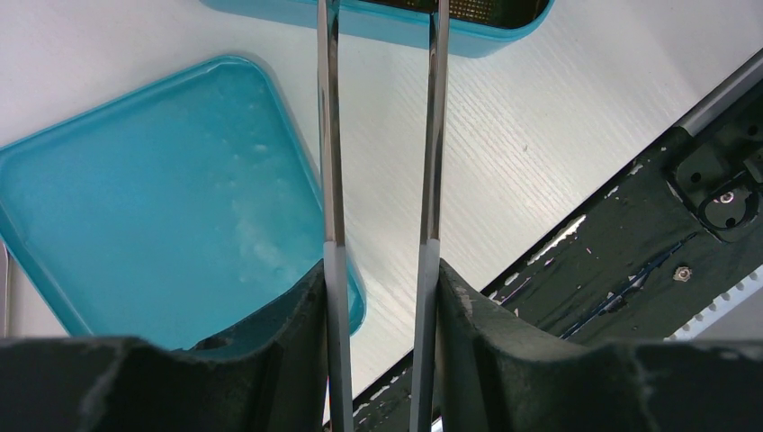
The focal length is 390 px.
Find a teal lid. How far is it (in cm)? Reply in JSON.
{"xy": [162, 198], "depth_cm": 23.6}
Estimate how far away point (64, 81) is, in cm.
22.0
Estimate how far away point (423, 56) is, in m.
0.223
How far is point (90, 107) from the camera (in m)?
0.224
